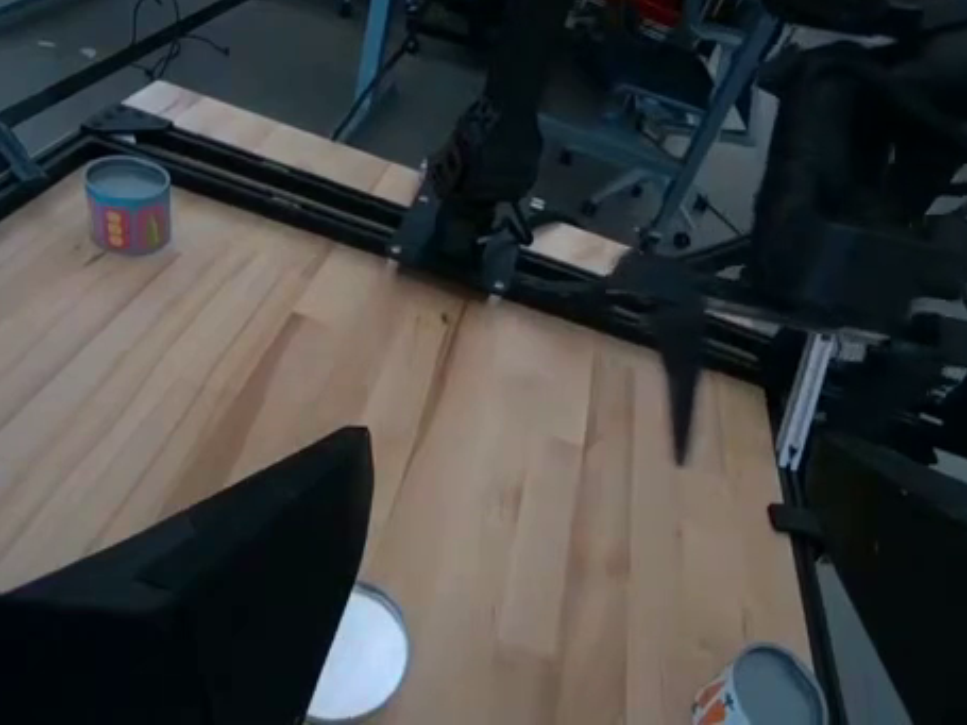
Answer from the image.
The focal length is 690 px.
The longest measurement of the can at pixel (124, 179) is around 8 cm.
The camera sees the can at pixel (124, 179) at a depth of 59 cm.
